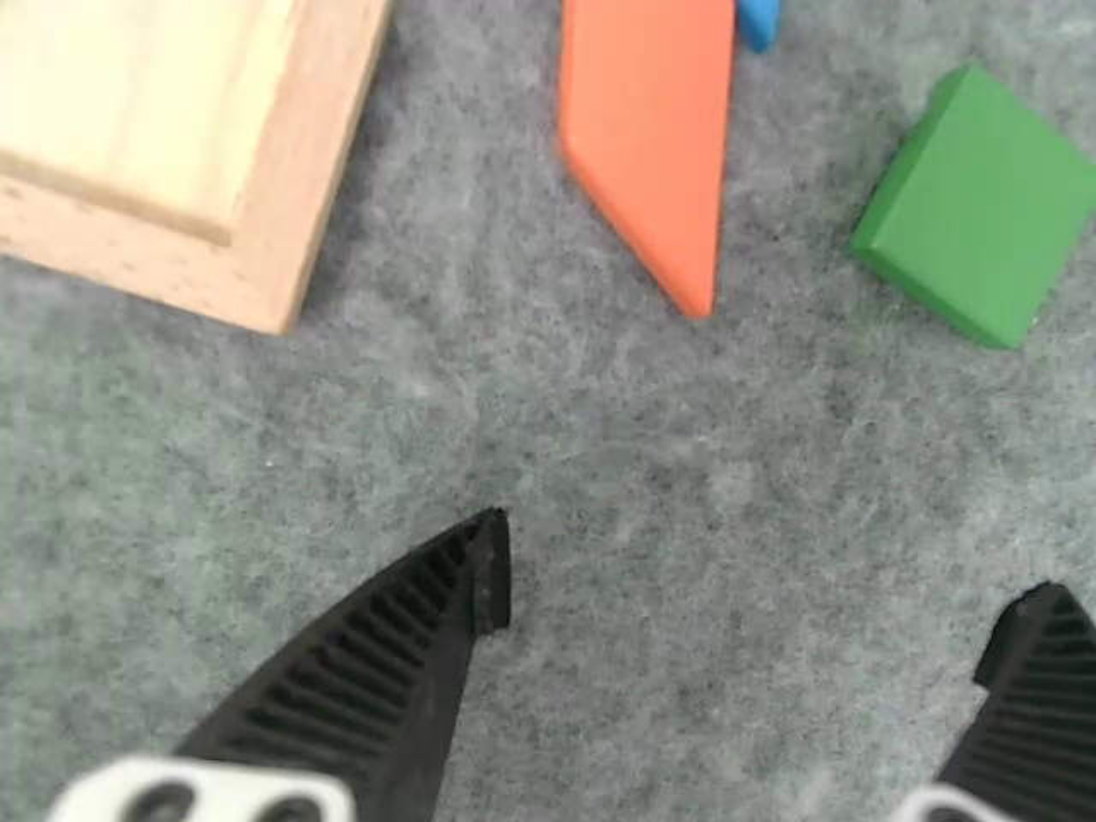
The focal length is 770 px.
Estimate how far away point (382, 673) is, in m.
0.093
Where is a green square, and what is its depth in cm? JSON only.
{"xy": [975, 197], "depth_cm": 13.1}
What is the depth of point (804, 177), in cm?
13.4
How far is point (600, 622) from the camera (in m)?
0.135
